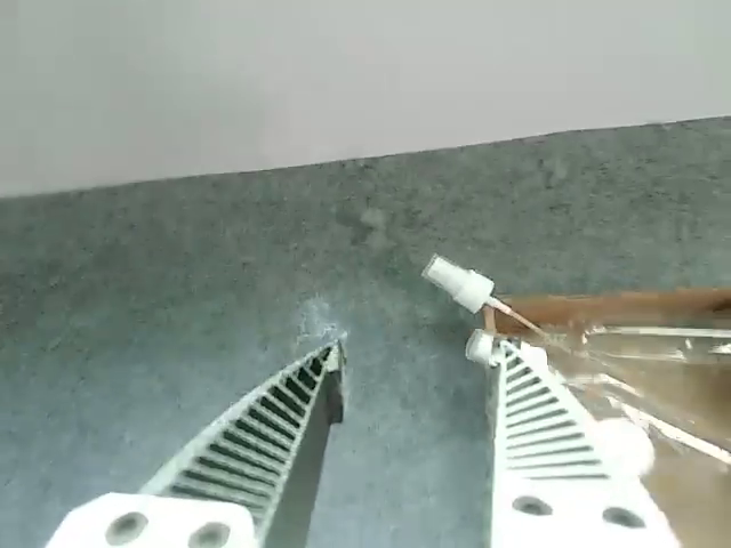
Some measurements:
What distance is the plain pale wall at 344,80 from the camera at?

Estimated at 0.368 metres.

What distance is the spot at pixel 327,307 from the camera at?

Estimated at 0.372 metres.

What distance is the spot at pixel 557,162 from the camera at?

Estimated at 0.396 metres.

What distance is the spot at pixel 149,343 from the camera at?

Estimated at 0.380 metres.

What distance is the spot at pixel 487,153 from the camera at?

Estimated at 0.409 metres.

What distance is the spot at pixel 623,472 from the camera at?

Estimated at 0.081 metres.

